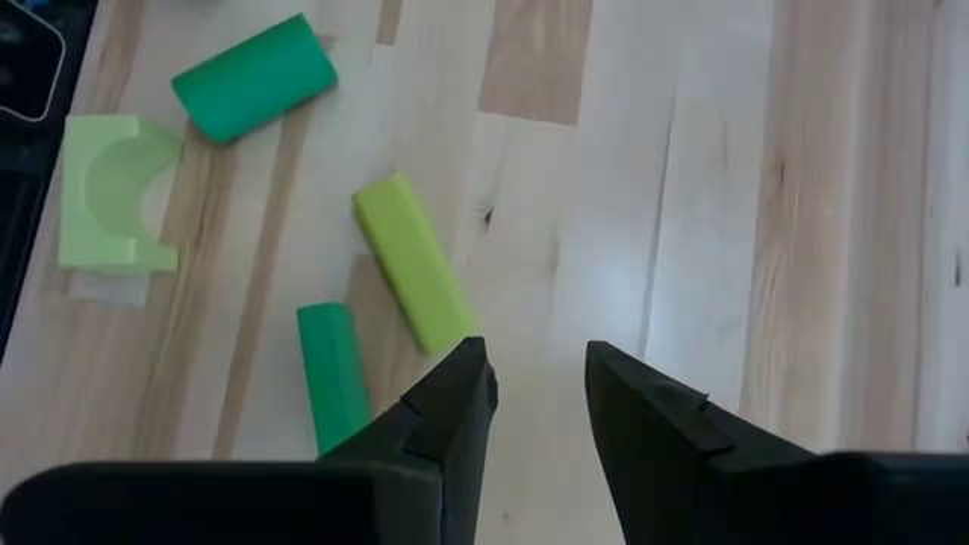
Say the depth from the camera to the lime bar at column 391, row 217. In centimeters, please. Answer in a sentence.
From the viewpoint of this photo, the lime bar at column 391, row 217 is 20.4 centimeters away.

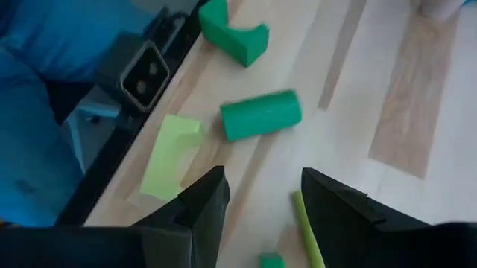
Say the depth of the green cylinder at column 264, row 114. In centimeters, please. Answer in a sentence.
From the viewpoint of this photo, the green cylinder at column 264, row 114 is 18.4 centimeters away.

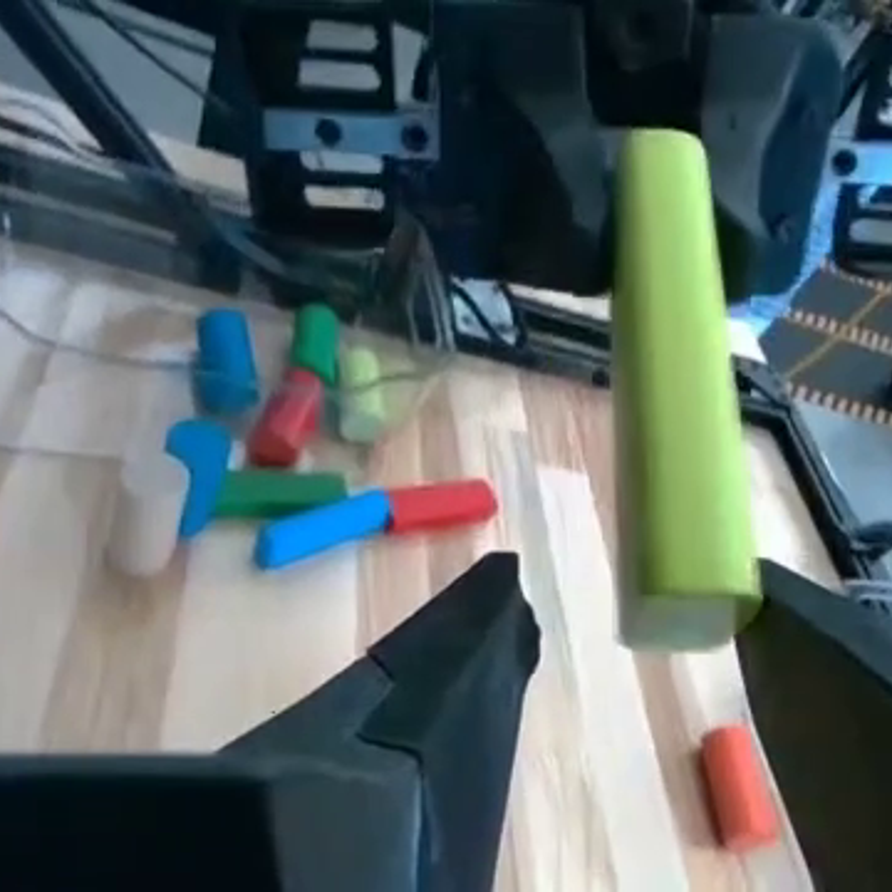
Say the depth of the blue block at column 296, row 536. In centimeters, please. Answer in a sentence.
From the viewpoint of this photo, the blue block at column 296, row 536 is 42.8 centimeters away.

